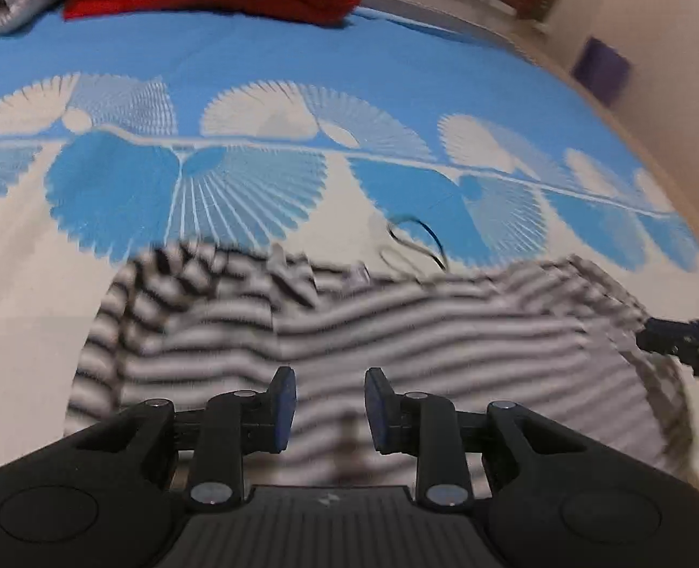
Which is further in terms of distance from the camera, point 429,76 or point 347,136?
point 429,76

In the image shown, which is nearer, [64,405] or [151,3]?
[64,405]

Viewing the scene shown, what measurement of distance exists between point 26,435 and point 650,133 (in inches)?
68.70

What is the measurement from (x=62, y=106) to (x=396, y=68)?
0.520 m

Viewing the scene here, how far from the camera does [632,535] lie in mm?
41

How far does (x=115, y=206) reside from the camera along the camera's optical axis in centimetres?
26.1

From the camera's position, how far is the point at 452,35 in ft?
2.907

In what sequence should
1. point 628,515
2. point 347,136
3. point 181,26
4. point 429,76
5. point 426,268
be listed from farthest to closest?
1. point 429,76
2. point 181,26
3. point 347,136
4. point 426,268
5. point 628,515

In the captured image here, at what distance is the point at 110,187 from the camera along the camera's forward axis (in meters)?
0.269

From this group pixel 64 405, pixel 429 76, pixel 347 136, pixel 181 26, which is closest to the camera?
pixel 64 405

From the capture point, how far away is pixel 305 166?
0.368m

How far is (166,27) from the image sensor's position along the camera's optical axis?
481mm

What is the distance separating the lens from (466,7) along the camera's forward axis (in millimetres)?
1114

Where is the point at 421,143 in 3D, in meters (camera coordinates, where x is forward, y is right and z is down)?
(0.466, 0.089, -0.172)

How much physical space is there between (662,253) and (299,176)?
66.2 centimetres

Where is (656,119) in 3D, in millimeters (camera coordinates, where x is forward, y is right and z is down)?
(1067, 1152, -604)

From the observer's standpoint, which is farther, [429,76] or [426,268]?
[429,76]

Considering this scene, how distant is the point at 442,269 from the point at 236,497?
30.0cm

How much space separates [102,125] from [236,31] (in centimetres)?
33.9

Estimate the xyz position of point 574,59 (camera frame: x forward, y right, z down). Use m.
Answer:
(1.167, 0.864, -0.847)

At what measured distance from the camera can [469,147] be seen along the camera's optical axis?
50.6cm

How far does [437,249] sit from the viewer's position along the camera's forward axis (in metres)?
0.353

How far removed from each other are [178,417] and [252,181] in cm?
27.2
